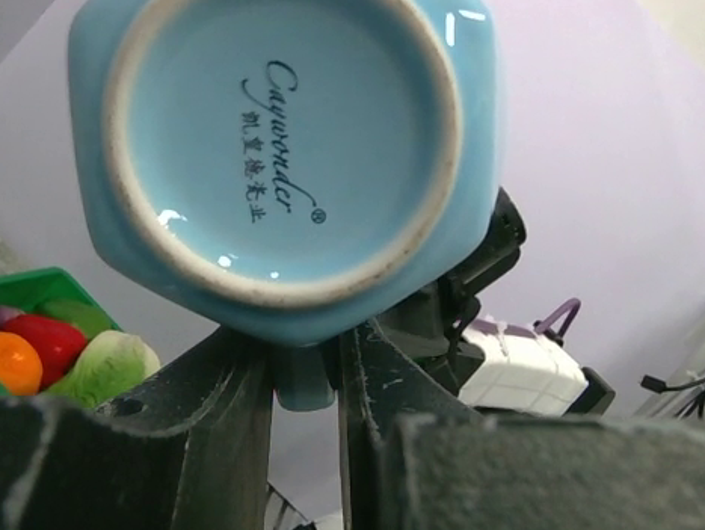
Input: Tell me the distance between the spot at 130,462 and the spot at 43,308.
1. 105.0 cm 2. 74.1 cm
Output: 2
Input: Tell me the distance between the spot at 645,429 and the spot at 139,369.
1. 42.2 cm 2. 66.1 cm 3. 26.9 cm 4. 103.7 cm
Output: 2
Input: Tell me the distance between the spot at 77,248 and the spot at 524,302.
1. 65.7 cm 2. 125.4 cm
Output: 1
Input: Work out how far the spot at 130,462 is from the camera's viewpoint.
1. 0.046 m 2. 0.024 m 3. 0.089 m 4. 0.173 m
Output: 1
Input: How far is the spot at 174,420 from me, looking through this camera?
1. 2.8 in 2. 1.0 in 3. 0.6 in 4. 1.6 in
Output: 1
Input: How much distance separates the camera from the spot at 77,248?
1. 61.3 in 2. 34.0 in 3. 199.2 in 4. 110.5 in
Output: 2
